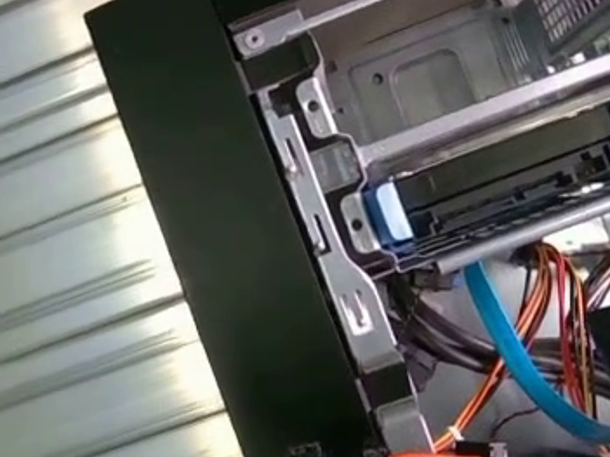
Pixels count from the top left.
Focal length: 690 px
Relative to the camera, the computer case at (230, 230) sits at a depth of 18.7 centimetres.
The estimated depth of the drive cage at (454, 66) from the camera is 35.0 centimetres.
The spot at pixel (362, 263) and the spot at pixel (596, 73) sit about 8.6 centimetres from each other.
Out of the spot at pixel (53, 162) and the spot at pixel (362, 263), the one further from the camera is the spot at pixel (53, 162).
The distance between the lens and the spot at pixel (596, 73) is 19.7 centimetres.
For the spot at pixel (416, 18) versus the spot at pixel (256, 327), the deeper object is the spot at pixel (416, 18).
Seen from the camera, the spot at pixel (371, 299) lies at a depth of 18.9 centimetres.
